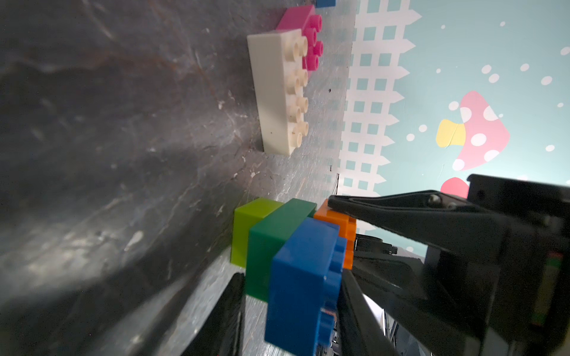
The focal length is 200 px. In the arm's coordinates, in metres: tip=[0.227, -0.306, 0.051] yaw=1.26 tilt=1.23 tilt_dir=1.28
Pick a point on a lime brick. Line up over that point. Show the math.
Lime brick: pixel (250, 213)
Spot straight below the gripper: (266, 278)
Offset right in the image ≈ 0.020 m (measured parallel to the ground, though from here the point appears left of the landing spot)
Offset up in the image ≈ 0.019 m
Image right, in the arm's axes = (cos(yaw), sin(yaw)) = (cos(1.26), sin(1.26)) = (0.306, 0.952)
Image up, in the arm's axes = (-sin(yaw), cos(yaw)) = (-0.952, 0.306)
Move = offset right × image right + offset up × image up = 0.020 × (0.306, 0.952) + 0.019 × (-0.952, 0.306) = (-0.012, 0.025) m
New position = tip + move = (0.227, -0.306) + (-0.012, 0.025) = (0.215, -0.281) m
Length of the move = √((-0.012)² + 0.025²) = 0.028 m
Lined up to begin with (within 0.02 m)? 0.028 ≥ 0.02, so no
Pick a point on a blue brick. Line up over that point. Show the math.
Blue brick: pixel (309, 258)
Spot straight below the gripper: (266, 278)
Offset right in the image ≈ 0.000 m
Offset up in the image ≈ 0.020 m
Image right, in the arm's axes = (cos(yaw), sin(yaw)) = (cos(1.26), sin(1.26)) = (0.306, 0.952)
Image up, in the arm's axes = (-sin(yaw), cos(yaw)) = (-0.952, 0.306)
Move = offset right × image right + offset up × image up = 0.000 × (0.306, 0.952) + 0.020 × (-0.952, 0.306) = (-0.019, 0.006) m
New position = tip + move = (0.227, -0.306) + (-0.019, 0.006) = (0.208, -0.300) m
Length of the move = √((-0.019)² + 0.006²) = 0.01992 m
Lined up to begin with (within 0.02 m)? 0.01992 < 0.02, so yes
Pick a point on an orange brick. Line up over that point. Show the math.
Orange brick: pixel (325, 214)
Spot straight below the gripper: (266, 278)
Offset right in the image ≈ 0.052 m
Offset up in the image ≈ 0.004 m
Image right, in the arm's axes = (cos(yaw), sin(yaw)) = (cos(1.26), sin(1.26)) = (0.306, 0.952)
Image up, in the arm's axes = (-sin(yaw), cos(yaw)) = (-0.952, 0.306)
Move = offset right × image right + offset up × image up = 0.052 × (0.306, 0.952) + 0.004 × (-0.952, 0.306) = (0.012, 0.051) m
New position = tip + move = (0.227, -0.306) + (0.012, 0.051) = (0.239, -0.255) m
Length of the move = √(0.012² + 0.051²) = 0.052 m
Lined up to begin with (within 0.02 m)? 0.052 ≥ 0.02, so no
